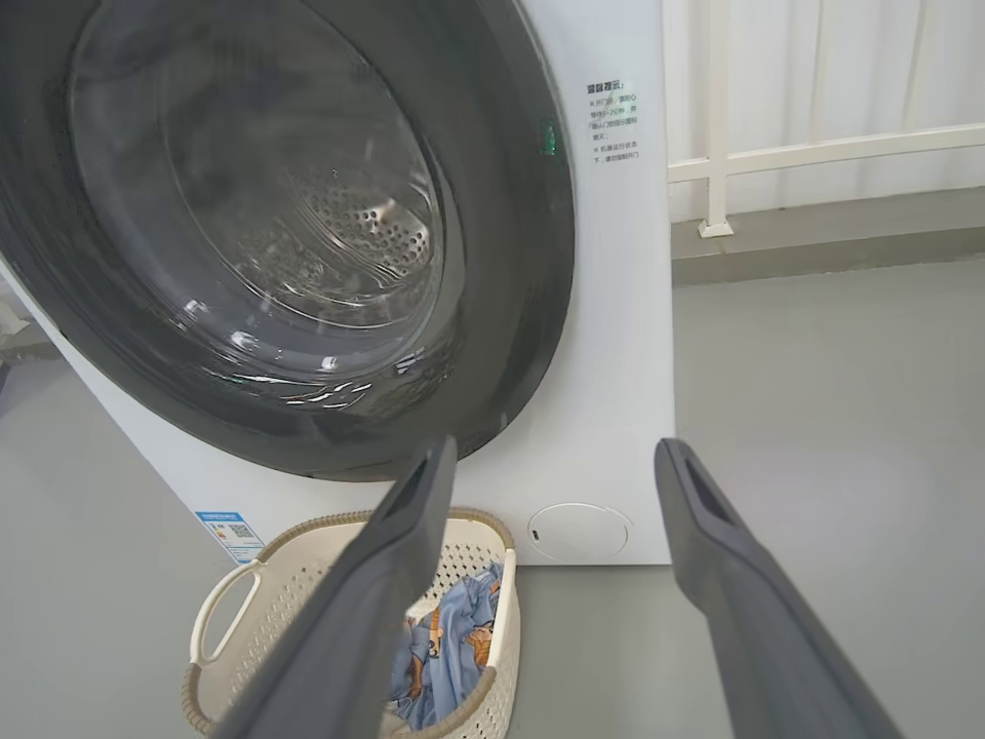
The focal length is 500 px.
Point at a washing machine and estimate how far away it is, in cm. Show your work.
Pixel: (314, 198)
Opposite edges: (9, 282), (669, 282)
Span in the image = 669 - 9 = 660 px
Real span ≈ 51.2 cm
Depth = focal length × real span / span in the image = 500 × 51.2 / 660 = 38.8 cm
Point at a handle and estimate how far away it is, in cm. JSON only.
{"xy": [240, 571], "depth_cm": 49.2}
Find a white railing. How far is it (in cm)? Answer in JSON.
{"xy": [724, 162], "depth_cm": 108.4}
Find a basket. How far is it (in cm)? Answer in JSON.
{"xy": [290, 566], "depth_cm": 53.5}
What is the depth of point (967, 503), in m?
0.564
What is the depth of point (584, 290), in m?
0.375
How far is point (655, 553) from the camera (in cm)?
53.2
